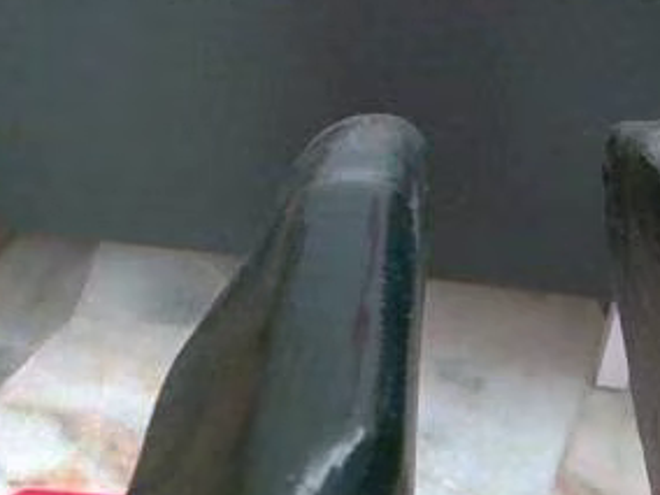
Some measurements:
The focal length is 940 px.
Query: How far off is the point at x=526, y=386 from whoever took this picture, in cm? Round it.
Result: That's 107 cm.
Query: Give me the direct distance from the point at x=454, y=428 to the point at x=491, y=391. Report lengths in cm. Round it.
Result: Roughly 7 cm in a straight line.
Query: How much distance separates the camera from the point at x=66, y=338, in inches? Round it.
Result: I'd estimate 45 in.
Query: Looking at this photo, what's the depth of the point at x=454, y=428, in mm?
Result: That's 1031 mm.
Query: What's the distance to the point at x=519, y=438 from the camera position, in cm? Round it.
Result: Looks like 102 cm.
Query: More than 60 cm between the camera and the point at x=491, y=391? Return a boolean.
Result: true
